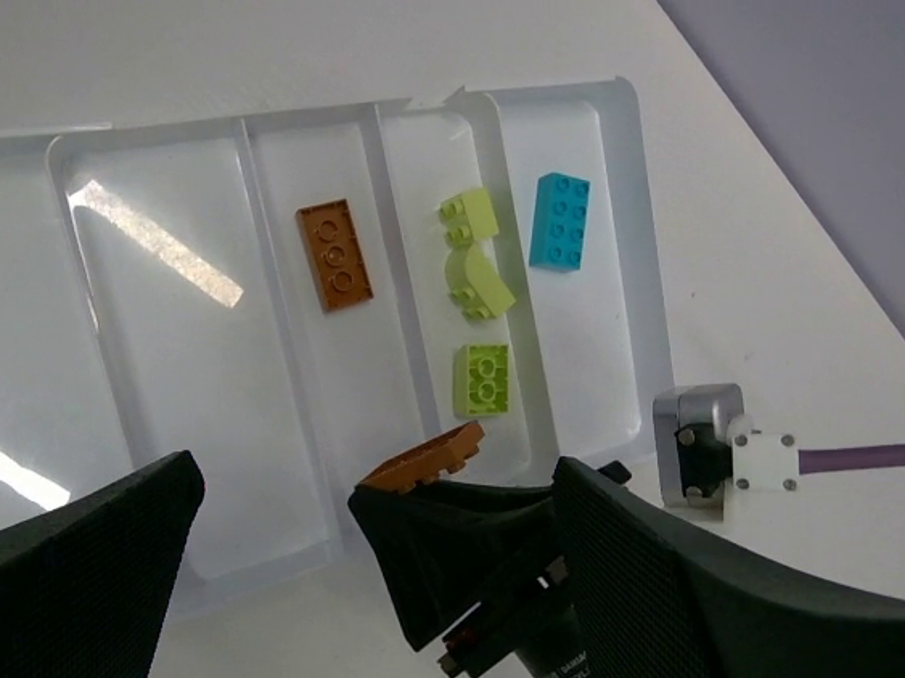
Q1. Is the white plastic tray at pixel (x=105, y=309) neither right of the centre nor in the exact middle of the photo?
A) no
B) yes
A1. B

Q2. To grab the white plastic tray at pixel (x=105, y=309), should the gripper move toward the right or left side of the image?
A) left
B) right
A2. A

